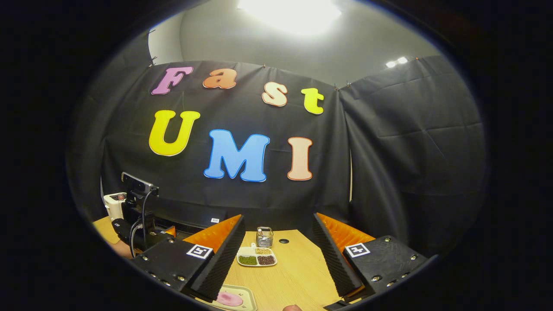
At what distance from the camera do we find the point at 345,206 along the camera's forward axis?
0.783m

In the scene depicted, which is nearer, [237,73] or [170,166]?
[170,166]

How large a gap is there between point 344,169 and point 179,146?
98.6cm

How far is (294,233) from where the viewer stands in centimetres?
69.9

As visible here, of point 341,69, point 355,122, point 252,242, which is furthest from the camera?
point 341,69

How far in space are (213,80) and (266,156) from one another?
2.277ft

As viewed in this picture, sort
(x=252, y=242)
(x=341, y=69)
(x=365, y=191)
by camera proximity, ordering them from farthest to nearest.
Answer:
(x=341, y=69) > (x=365, y=191) > (x=252, y=242)

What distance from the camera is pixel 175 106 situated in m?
0.602

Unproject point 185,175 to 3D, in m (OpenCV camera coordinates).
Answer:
(-0.463, 0.097, 0.581)

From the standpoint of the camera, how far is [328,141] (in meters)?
0.858

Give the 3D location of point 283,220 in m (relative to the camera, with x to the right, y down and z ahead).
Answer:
(0.031, 0.392, 0.700)

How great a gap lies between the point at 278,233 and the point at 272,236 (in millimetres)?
181

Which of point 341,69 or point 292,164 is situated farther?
point 341,69

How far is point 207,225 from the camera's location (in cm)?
36.6

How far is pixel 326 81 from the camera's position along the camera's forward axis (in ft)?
3.398

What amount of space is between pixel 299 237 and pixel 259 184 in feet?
1.365

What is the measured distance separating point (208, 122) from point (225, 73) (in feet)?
1.551

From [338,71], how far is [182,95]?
4.819ft

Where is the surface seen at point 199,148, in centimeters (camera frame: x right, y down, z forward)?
(-39.8, -5.7, 61.9)

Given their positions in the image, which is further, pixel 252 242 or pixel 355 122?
pixel 355 122

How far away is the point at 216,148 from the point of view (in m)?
0.645

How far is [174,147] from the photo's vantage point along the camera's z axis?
0.572 meters

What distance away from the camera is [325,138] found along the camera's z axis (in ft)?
2.813
